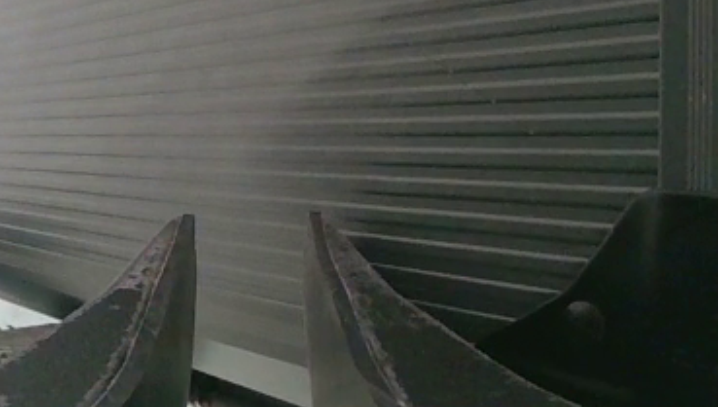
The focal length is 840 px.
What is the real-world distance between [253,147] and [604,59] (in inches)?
3.03

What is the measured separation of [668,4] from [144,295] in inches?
2.87

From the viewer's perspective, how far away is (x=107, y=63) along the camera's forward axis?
0.209 meters

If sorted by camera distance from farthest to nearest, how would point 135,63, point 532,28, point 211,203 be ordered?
point 135,63, point 211,203, point 532,28

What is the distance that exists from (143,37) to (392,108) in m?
0.082

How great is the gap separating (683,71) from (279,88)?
8.2cm

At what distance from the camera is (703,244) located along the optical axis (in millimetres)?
100

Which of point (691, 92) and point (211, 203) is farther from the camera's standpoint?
point (211, 203)

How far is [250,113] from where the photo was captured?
17.0 cm

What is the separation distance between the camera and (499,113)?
0.128m

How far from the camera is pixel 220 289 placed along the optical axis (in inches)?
6.96

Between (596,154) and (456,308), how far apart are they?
0.109 ft

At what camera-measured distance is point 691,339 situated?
10.2 centimetres

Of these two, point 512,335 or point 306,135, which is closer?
point 512,335

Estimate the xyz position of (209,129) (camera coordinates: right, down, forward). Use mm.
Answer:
(-33, -16, 179)

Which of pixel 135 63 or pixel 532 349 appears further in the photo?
pixel 135 63

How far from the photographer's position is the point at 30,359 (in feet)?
0.278

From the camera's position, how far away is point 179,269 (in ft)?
0.388

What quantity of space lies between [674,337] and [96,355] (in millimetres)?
66

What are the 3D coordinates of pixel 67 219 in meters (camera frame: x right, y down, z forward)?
(-0.082, 0.004, 0.228)

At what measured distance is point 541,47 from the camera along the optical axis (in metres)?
0.122

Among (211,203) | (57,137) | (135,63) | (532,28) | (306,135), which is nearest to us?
(532,28)

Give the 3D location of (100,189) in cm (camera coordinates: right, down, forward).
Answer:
(-6.8, -0.3, 21.4)
